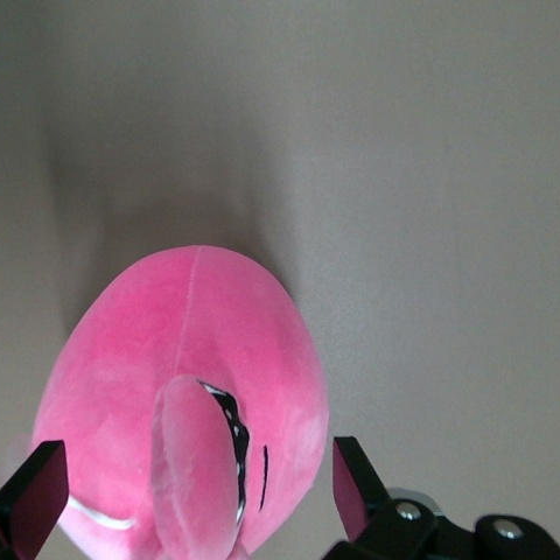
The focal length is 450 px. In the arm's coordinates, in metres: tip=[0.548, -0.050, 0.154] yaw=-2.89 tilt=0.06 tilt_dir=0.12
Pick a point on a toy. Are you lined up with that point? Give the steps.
Toy: pixel (184, 403)
Spot straight below the gripper: (200, 446)
Gap right in the picture ≈ -0.007 m
Gap up in the picture ≈ 0.014 m
Picture right, in the arm's axes = (cos(yaw), sin(yaw)) = (cos(-2.89), sin(-2.89)) = (-0.969, -0.249)
Picture up, in the arm's axes = (-sin(yaw), cos(yaw)) = (0.249, -0.969)
Move = gap right × picture right + gap up × picture up = -0.007 × (-0.969, -0.249) + 0.014 × (0.249, -0.969) = (0.010, -0.012) m
Target = tip + move = (0.548, -0.050) + (0.010, -0.012) = (0.558, -0.062) m
Length of the move = √(0.010² + (-0.012)²) = 0.016 m
Lined up (within 0.02 m)? 0.016 < 0.02, so yes
